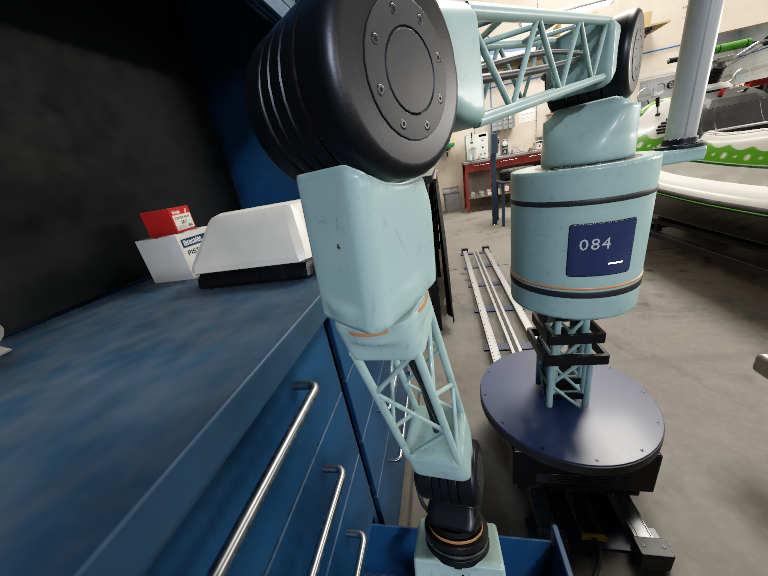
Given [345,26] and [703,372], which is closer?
[345,26]

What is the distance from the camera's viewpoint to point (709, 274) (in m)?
1.969

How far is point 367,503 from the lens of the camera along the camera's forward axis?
1.974 ft

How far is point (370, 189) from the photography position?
0.188m

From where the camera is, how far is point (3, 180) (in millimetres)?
499

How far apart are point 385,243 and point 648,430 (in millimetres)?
998

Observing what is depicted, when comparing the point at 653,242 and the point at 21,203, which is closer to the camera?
the point at 21,203

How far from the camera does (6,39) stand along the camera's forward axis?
0.517 m

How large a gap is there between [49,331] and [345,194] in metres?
0.622

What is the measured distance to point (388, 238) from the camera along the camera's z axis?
0.205 meters

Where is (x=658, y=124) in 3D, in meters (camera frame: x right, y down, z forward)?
(2.271, -1.353, 2.396)

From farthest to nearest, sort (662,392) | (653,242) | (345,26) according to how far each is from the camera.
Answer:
(653,242), (662,392), (345,26)

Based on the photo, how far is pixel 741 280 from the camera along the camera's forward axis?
72.28 inches

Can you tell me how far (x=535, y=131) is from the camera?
5379mm

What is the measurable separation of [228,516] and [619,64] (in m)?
0.847

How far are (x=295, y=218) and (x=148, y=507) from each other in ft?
1.400

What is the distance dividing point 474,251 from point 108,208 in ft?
9.946

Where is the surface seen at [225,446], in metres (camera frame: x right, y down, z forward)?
(-0.127, 0.127, 0.233)

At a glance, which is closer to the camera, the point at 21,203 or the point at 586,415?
the point at 21,203

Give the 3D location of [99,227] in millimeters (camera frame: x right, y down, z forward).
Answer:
(-621, -132, 632)

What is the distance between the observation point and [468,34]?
22.2 centimetres

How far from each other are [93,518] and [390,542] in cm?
68.8

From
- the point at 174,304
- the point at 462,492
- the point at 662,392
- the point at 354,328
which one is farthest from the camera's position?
the point at 662,392
